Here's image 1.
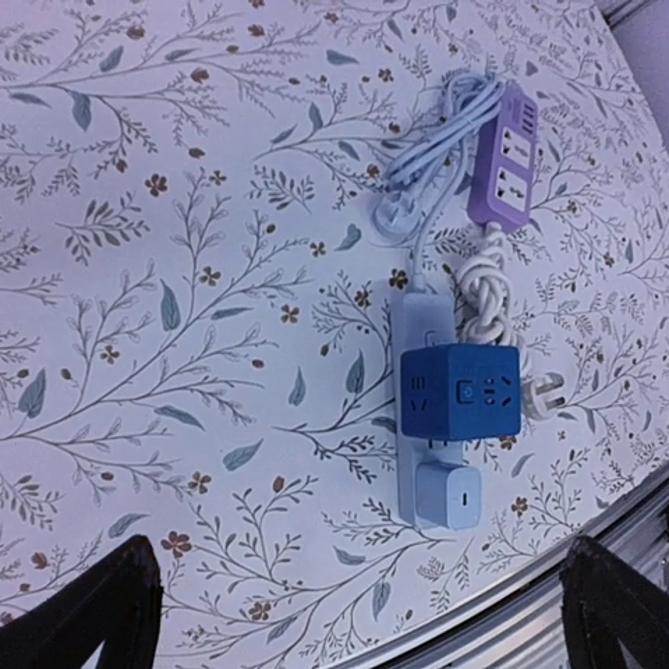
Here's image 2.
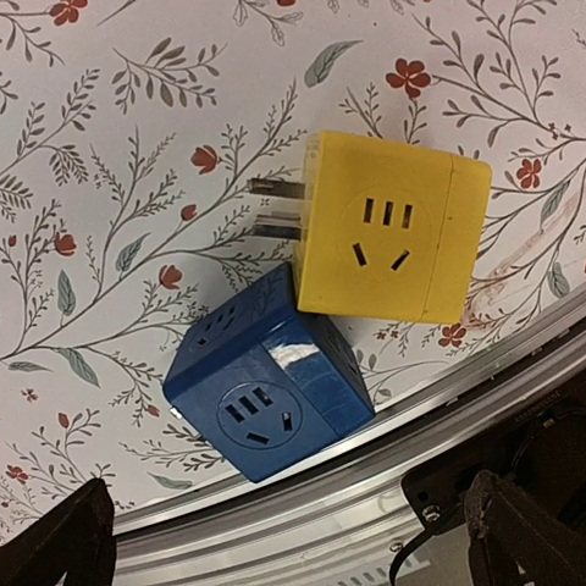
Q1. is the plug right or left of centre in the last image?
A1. Right.

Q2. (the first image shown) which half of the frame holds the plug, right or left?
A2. Right.

